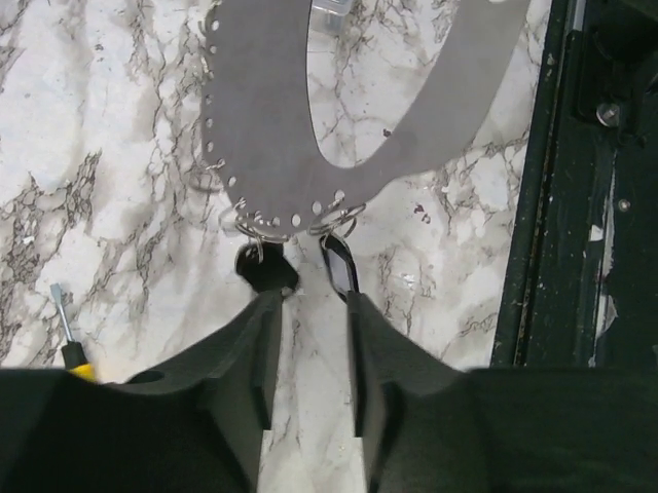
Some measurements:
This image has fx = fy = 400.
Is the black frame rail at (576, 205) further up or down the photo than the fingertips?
Up.

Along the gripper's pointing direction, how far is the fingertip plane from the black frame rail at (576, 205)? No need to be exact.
21 cm.

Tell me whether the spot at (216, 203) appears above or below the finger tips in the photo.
Above.

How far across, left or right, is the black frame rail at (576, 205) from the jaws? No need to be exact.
25 cm to the right.

